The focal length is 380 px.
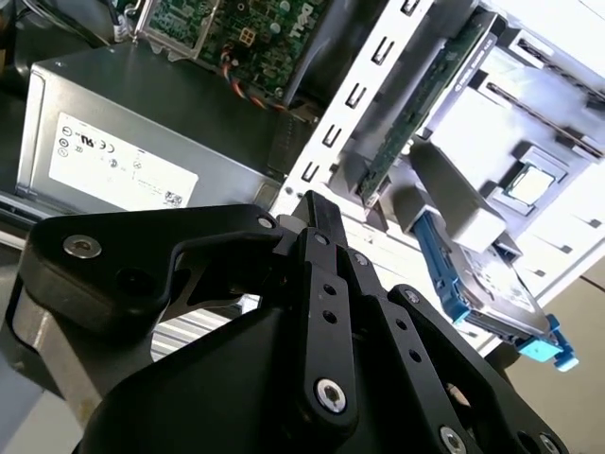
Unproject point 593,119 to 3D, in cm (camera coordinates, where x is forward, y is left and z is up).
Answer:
(34.0, -26.8, 9.8)

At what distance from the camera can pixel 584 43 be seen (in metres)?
0.313

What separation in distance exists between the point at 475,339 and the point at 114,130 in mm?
495

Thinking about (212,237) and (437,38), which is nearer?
(212,237)

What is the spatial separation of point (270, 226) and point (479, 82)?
0.904ft

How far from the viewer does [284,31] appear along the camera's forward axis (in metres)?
0.299

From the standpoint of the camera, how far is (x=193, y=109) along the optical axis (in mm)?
236

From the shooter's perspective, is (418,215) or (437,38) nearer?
(437,38)

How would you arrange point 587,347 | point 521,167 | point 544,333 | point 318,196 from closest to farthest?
point 318,196 < point 544,333 < point 521,167 < point 587,347

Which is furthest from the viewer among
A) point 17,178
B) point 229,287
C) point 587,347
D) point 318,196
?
point 587,347

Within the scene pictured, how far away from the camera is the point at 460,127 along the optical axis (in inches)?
13.55

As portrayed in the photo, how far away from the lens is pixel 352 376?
68 millimetres

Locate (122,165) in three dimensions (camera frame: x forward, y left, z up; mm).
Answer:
(211, 101, 35)

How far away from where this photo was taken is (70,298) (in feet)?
0.213

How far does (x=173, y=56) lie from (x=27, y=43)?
137 mm

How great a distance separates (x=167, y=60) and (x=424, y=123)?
0.654 ft

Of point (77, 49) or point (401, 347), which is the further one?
point (77, 49)

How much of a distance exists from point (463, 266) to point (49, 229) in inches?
11.88

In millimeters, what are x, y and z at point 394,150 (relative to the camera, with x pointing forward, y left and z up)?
(291, -73, 59)

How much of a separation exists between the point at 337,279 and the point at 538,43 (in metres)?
0.300

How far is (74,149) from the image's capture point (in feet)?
0.677

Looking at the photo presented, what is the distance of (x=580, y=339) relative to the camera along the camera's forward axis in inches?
65.61

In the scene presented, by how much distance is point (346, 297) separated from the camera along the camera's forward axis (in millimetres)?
92
